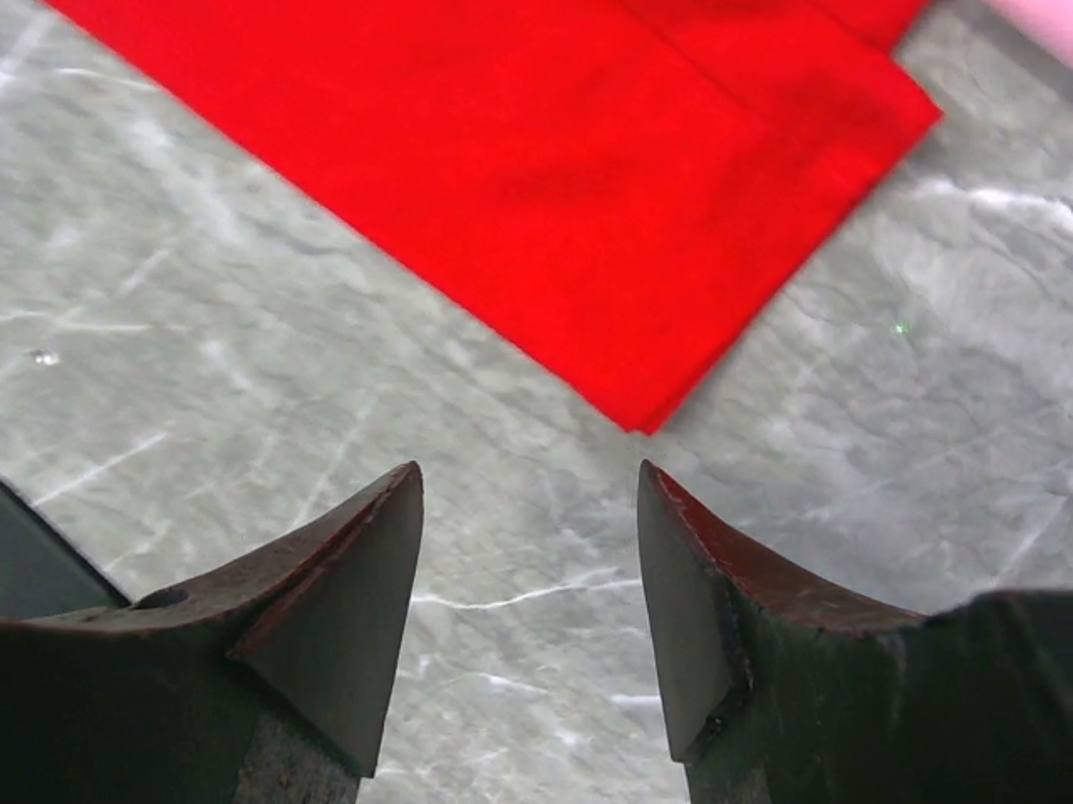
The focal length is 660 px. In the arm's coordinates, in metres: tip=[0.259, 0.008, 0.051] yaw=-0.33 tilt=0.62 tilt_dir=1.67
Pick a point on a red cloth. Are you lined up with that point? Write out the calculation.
Red cloth: pixel (609, 175)
Spot straight below the gripper: (578, 416)
Gap right in the picture ≈ 0.009 m
Gap up in the picture ≈ 0.066 m
Picture right, in the arm's axes = (cos(yaw), sin(yaw)) = (cos(-0.33), sin(-0.33)) = (0.946, -0.324)
Picture up, in the arm's axes = (-sin(yaw), cos(yaw)) = (0.324, 0.946)
Move = gap right * picture right + gap up * picture up = 0.009 * (0.946, -0.324) + 0.066 * (0.324, 0.946) = (0.030, 0.060) m
Target = tip + move = (0.259, 0.008) + (0.030, 0.060) = (0.289, 0.068) m
Distance to move = sqrt(0.030^2 + 0.060^2) = 0.067 m
Lined up (within 0.02 m)? 0.067 >= 0.02, so no
